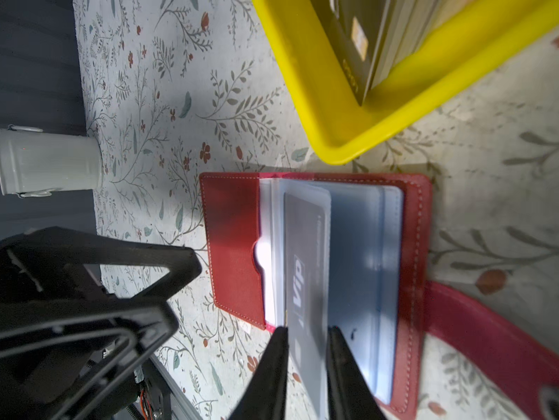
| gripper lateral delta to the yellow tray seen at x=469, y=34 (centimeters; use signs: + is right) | +5.5 |
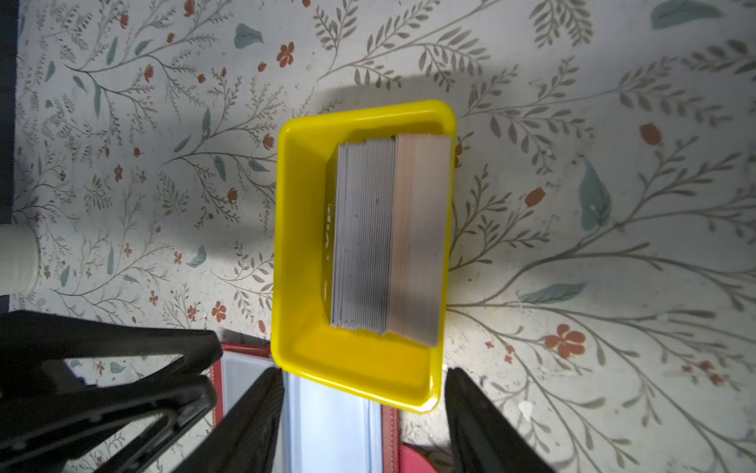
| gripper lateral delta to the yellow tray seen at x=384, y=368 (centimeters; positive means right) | +0.9 |
